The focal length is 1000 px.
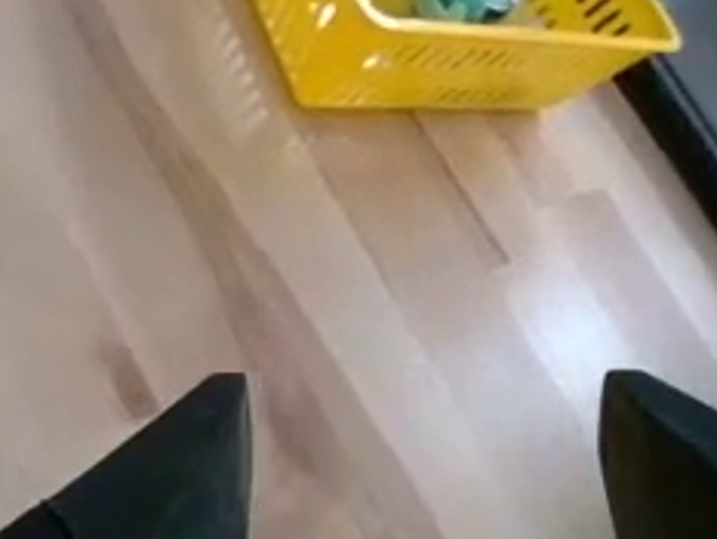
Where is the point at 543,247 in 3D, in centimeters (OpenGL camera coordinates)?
(6.6, 0.8, -36.0)

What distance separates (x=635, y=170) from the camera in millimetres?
417

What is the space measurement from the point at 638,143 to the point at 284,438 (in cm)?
23.7

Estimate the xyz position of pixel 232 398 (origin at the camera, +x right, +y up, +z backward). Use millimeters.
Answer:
(-12, -12, -97)

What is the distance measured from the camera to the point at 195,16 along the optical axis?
32.1 cm

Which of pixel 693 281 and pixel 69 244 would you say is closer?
pixel 69 244

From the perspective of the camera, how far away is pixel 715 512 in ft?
0.264

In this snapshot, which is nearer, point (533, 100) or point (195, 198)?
point (195, 198)

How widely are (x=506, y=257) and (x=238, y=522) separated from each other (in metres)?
0.260

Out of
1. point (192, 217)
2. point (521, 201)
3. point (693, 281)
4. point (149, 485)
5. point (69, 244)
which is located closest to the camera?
point (149, 485)

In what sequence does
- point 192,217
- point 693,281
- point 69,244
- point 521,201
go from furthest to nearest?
1. point 693,281
2. point 521,201
3. point 192,217
4. point 69,244

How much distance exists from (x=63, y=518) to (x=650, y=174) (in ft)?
1.256

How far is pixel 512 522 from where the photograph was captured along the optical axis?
290 millimetres

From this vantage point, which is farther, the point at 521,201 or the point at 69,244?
the point at 521,201

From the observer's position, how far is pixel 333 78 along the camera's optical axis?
0.311 metres

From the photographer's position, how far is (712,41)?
8.774ft

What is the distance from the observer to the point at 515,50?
1.062 ft

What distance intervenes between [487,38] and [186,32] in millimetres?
94

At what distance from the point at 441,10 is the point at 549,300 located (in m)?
0.112

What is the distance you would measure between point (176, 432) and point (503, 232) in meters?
0.273

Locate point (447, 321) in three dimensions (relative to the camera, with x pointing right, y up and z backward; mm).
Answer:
(28, -16, -315)

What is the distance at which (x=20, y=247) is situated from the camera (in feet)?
0.813

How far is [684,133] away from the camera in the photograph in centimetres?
42.7
